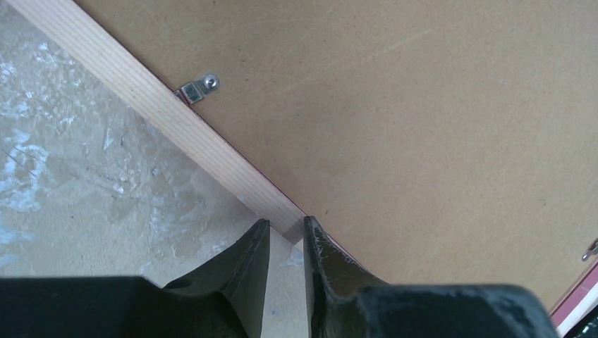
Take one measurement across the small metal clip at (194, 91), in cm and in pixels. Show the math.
Real span: about 1.9 cm
Edge pixels: (179, 99), (218, 79)
Span in pixels = sqrt((218 - 179)^2 + (99 - 79)^2) = 44 px
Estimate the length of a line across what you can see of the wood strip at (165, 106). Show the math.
Real span: about 1.6 cm
Edge pixels: (151, 123), (174, 96)
Span in pixels = sqrt((174 - 151)^2 + (123 - 96)^2) = 35 px
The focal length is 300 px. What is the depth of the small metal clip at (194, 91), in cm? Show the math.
Distance = focal length * real span / span in pixels = 300 * 1.9 / 44 = 13.0 cm
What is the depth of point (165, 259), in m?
0.154
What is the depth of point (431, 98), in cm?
17.1
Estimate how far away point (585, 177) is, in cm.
22.5
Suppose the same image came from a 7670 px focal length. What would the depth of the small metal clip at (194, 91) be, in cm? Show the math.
Distance = focal length * real span / span in pixels = 7670 * 1.9 / 44 = 331.2 cm
